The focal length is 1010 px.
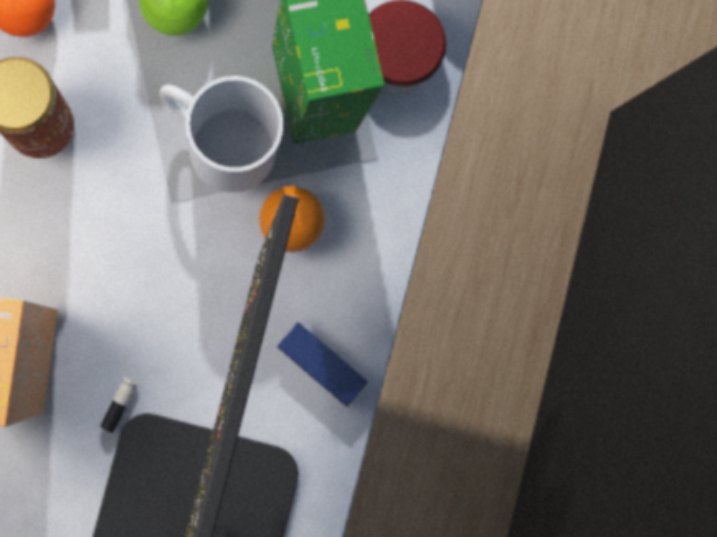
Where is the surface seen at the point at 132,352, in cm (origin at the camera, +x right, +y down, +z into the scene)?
(-21.1, 7.9, 92.9)

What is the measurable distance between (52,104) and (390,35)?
12.84 inches

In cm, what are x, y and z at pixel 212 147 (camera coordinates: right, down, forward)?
(-13.9, -11.5, 94.9)

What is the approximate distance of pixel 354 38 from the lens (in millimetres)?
804

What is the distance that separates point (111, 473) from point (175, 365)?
114mm

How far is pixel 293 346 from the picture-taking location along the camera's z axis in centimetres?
92.5

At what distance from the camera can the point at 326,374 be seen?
927 mm

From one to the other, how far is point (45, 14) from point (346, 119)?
29.6 cm

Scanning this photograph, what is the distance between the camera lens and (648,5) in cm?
169.0

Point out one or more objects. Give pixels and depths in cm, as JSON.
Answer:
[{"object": "can", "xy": [25, 106], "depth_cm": 81.4}]

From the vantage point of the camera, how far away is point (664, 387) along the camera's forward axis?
119.7 cm

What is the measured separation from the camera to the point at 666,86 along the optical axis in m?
1.451

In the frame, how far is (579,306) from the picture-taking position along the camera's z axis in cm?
155.5

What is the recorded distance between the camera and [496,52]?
64.90 inches
